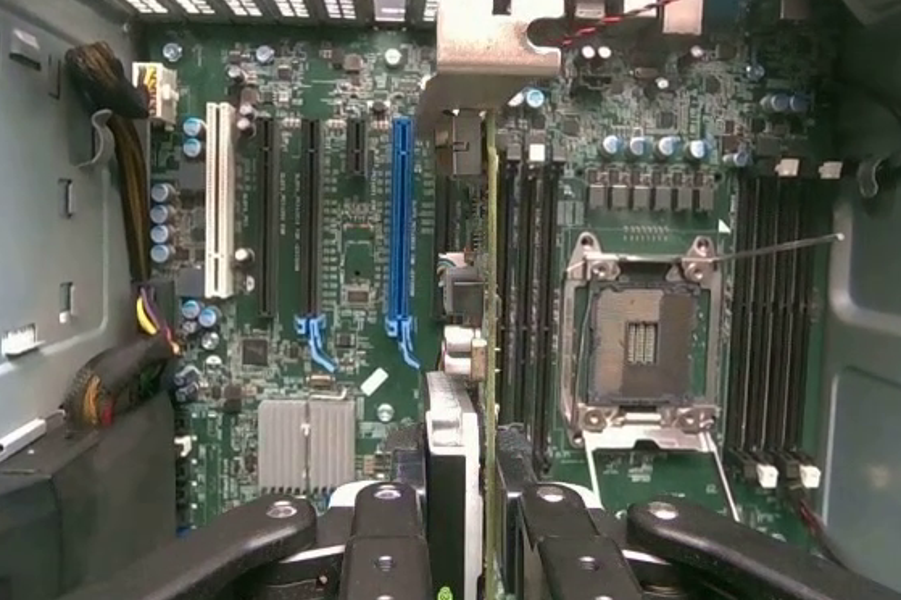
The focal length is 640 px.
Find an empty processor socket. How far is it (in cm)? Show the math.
Position in the image: (639, 341)
Opposite edges: (641, 287), (641, 402)
Span in the image = 402 - 287 = 115 px
Physical span ≈ 5.5 cm
Distance from the camera = focal length * physical span / span in the image = 640 * 5.5 / 115 = 30.6 cm
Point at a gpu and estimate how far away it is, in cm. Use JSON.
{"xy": [453, 487], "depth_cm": 13.4}
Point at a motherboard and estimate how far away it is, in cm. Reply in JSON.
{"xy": [340, 262], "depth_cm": 29.4}
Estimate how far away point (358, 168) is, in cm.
28.6
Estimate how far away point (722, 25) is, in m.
0.294
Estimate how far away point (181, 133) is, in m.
0.287
